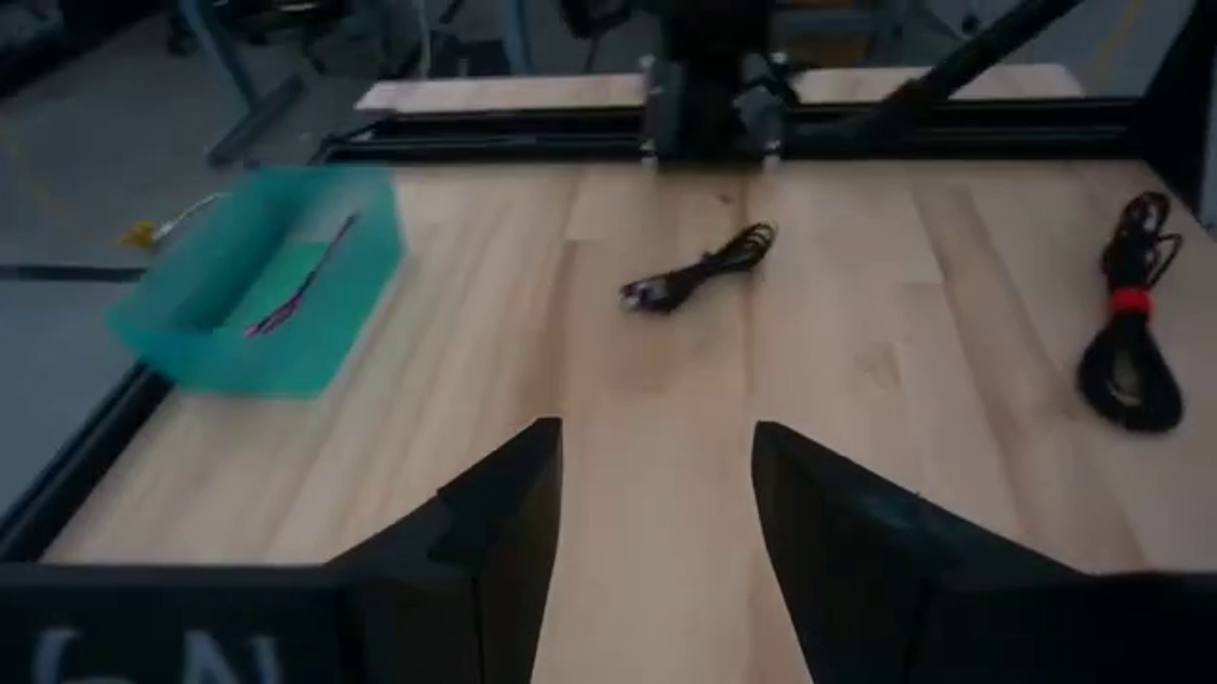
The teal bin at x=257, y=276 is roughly 0.206 m across.
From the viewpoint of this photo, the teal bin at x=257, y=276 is 0.484 m away.
